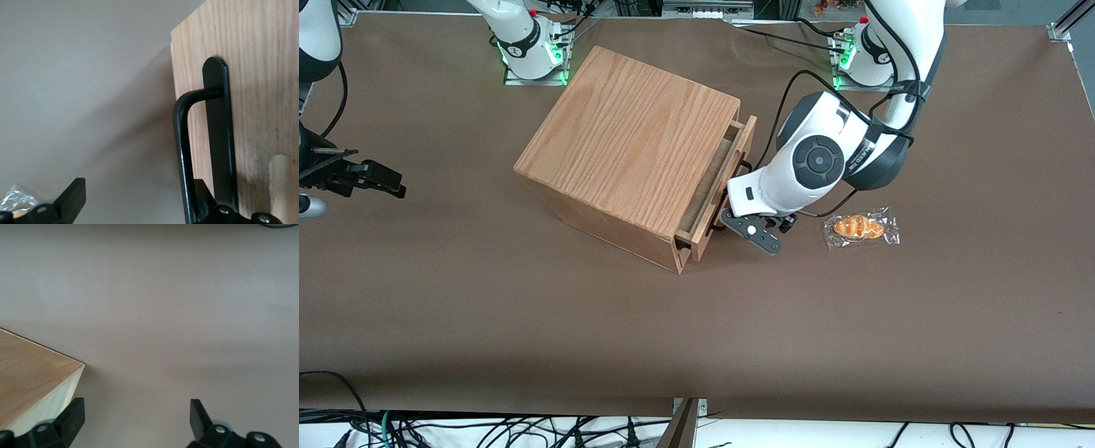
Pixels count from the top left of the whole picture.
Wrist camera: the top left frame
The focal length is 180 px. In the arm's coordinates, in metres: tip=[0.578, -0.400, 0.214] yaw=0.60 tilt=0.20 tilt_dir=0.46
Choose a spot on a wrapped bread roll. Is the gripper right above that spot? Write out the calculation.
Wrapped bread roll: pixel (11, 203)
Where the gripper would land: (123, 121)
Error right in the image ≈ -0.217 m
Error up in the image ≈ -0.146 m
Image right, in the arm's axes = (cos(yaw), sin(yaw)) = (cos(0.60), sin(0.60)) = (0.825, 0.565)
Image up, in the arm's axes = (-sin(yaw), cos(yaw)) = (-0.565, 0.825)
Move = error right × image right + error up × image up = -0.217 × (0.825, 0.565) + (-0.146) × (-0.565, 0.825) = (-0.097, -0.243) m
Target = tip + move = (0.578, -0.400) + (-0.097, -0.243) = (0.481, -0.643) m
Length of the move = √((-0.097)² + (-0.243)²) = 0.262 m
Lined up (within 0.02 m)? 0.262 ≥ 0.02, so no
